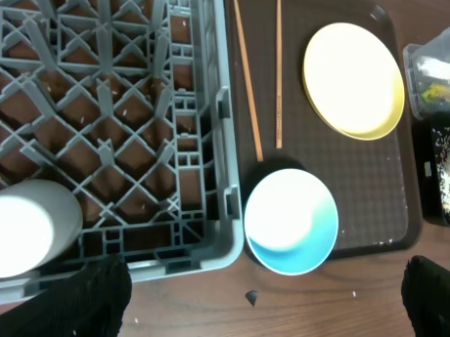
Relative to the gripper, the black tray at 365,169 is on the right.
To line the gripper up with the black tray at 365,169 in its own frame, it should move 154 mm right and 148 mm down.
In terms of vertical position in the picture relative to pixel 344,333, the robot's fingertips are further up.
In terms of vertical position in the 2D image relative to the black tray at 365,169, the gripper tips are further down.
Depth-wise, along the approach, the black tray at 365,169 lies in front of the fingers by 352 mm.
